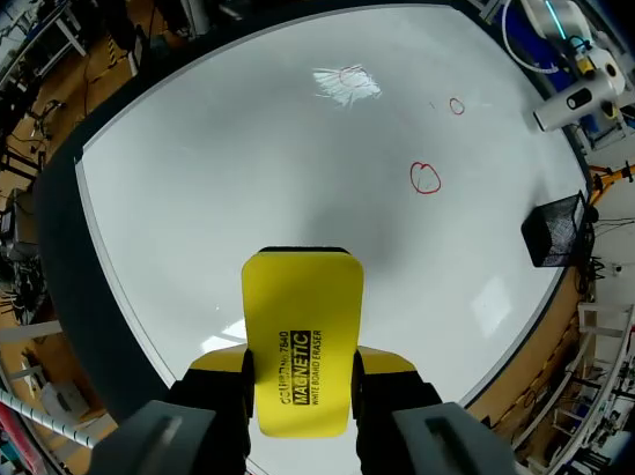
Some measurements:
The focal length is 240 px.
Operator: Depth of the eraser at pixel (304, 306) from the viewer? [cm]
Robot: 9.2 centimeters
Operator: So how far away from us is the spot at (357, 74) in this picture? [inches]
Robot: 10.1 inches
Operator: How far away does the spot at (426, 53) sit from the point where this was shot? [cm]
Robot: 28.1 centimeters
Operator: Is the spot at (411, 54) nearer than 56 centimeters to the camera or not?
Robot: yes
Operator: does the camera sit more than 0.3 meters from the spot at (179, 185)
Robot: no
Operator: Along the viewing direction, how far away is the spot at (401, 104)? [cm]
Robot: 25.7 centimeters
